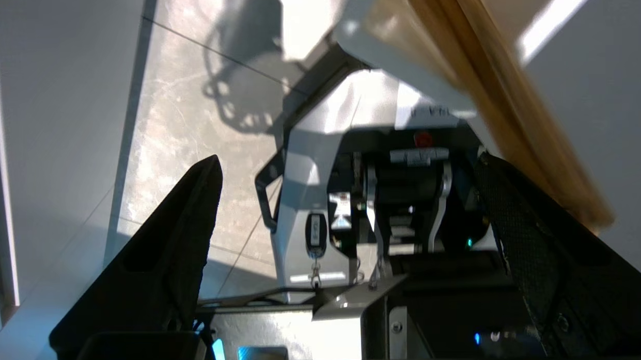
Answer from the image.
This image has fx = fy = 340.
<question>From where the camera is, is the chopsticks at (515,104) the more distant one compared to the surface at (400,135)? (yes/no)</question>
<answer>no</answer>
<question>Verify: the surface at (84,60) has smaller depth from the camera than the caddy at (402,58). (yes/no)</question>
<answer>no</answer>
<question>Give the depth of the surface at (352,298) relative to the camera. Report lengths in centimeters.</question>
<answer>34.9 cm</answer>
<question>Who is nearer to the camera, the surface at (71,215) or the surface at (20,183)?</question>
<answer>the surface at (20,183)</answer>
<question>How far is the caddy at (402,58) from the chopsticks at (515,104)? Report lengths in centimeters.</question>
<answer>4.8 cm</answer>
